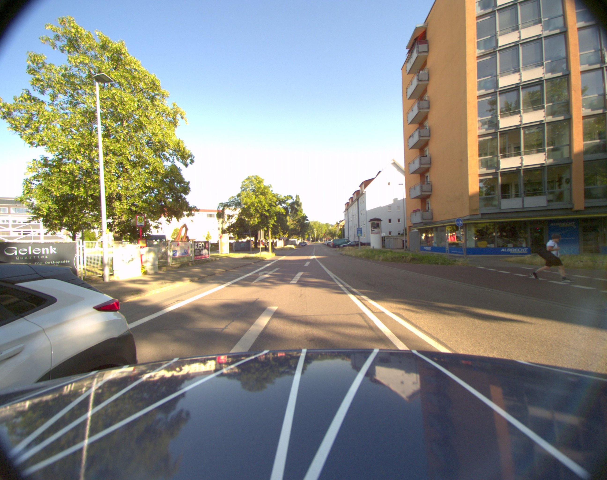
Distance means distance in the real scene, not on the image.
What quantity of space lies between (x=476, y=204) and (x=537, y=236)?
15.7 feet

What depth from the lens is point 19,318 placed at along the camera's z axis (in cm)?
134

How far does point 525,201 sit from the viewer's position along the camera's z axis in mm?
14038

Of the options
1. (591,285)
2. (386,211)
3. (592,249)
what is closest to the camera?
(591,285)

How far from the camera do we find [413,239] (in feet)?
84.5

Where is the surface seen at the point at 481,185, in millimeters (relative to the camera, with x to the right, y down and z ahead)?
(13424, -4269, 16152)

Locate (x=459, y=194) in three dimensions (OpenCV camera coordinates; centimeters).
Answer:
(1241, -381, 1704)

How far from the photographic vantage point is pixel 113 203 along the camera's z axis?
42.7 ft

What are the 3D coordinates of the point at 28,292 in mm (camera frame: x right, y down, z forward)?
(-2009, 362, 1548)

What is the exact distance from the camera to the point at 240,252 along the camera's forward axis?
108 feet

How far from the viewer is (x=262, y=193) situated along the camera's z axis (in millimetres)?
24670

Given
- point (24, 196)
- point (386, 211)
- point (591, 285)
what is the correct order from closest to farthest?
point (591, 285), point (24, 196), point (386, 211)

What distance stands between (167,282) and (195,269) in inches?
181

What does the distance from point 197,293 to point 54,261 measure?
525cm

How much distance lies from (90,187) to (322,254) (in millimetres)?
20647

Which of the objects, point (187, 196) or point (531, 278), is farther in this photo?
point (187, 196)

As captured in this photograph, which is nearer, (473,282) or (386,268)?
(473,282)

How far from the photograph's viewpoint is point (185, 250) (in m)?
15.1

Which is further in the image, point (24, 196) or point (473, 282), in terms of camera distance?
point (24, 196)

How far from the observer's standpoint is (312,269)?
42.8ft

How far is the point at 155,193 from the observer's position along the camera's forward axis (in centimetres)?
1295

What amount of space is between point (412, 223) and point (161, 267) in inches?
919

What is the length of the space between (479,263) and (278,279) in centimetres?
1270
